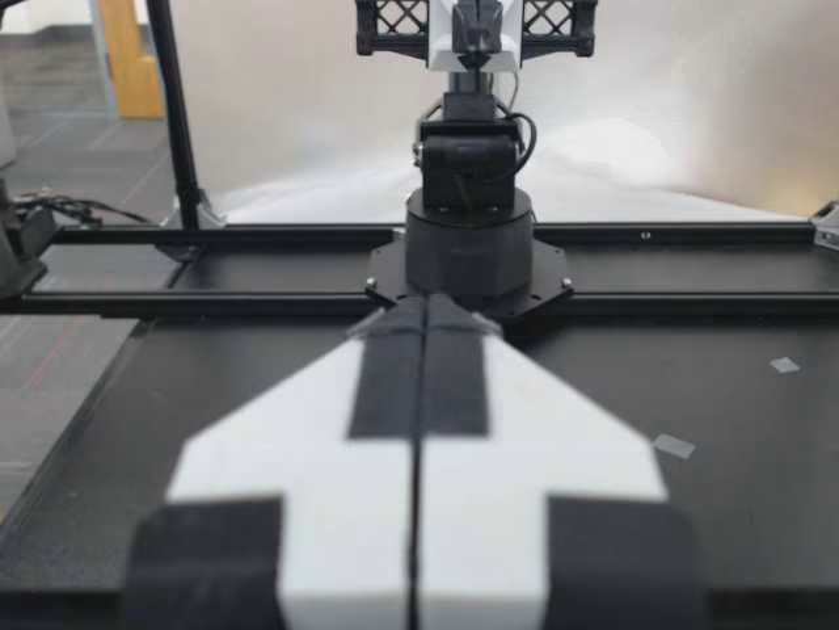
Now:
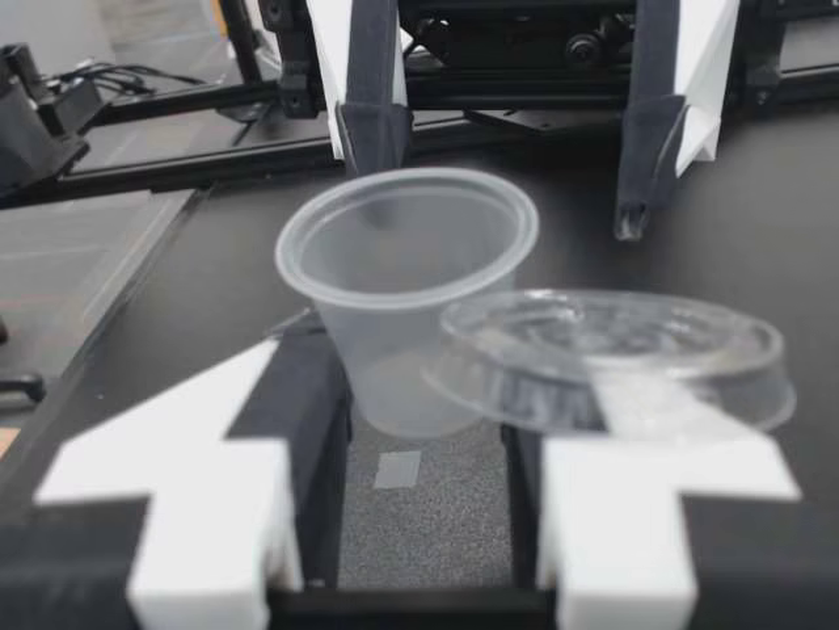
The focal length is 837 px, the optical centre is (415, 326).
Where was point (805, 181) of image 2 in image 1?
[599, 383]
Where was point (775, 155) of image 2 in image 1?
[583, 359]
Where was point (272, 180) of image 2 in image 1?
[207, 322]
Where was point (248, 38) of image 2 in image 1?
[194, 196]
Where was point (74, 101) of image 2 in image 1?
[34, 226]
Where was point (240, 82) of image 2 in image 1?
[180, 227]
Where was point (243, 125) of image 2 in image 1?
[179, 264]
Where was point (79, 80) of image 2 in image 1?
[39, 208]
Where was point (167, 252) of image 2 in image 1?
[121, 376]
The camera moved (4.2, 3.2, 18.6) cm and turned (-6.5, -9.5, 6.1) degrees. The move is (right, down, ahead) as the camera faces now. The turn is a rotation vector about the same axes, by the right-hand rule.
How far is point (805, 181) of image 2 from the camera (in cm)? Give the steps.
Same point in image 1: (599, 383)
Lens distortion: small
With the camera's turn undone = (599, 383) rotated by (6.5, 9.5, -6.1) degrees = (752, 260)
Parallax in y = 260 - 181 = 79 px
Pixels from centre = 260 - 326 = -66 px
Depth = (focal length * move down - pixels from centre * move ahead) / parallax = (837 * 3.2 - (-66) * 18.6) / 79 = (2678.4 - (-1227.6)) / 79 = 3906 / 79 = 49.4 cm
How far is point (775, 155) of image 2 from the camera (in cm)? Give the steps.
Same point in image 1: (583, 359)
Lens distortion: small
With the camera's turn undone = (583, 359) rotated by (6.5, 9.5, -6.1) degrees = (732, 236)
Parallax in y = 236 - 155 = 81 px
Pixels from centre = 236 - 326 = -90 px
Depth = (focal length * move down - pixels from centre * move ahead) / parallax = (837 * 3.2 - (-90) * 18.6) / 81 = (2678.4 - (-1674)) / 81 = 4352.4 / 81 = 53.7 cm
